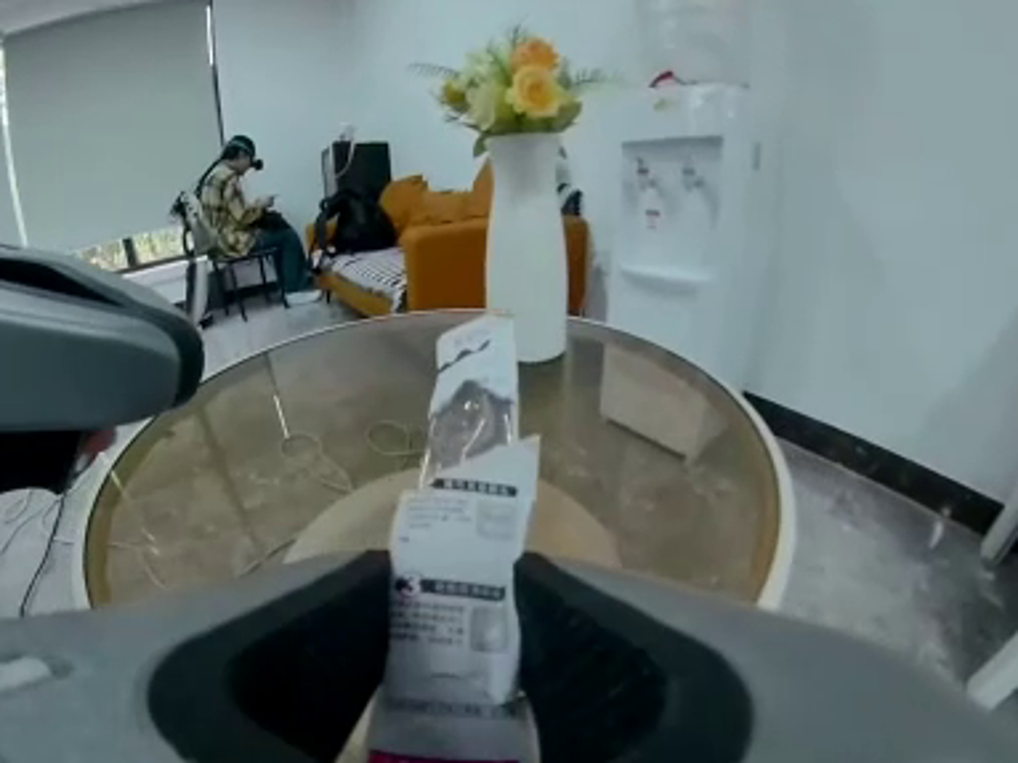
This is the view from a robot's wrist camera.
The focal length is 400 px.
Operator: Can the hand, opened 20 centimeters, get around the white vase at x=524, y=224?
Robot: yes
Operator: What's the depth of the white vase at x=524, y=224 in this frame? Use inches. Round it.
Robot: Roughly 16 inches.
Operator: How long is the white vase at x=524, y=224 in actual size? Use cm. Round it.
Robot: 24 centimeters, roughly.
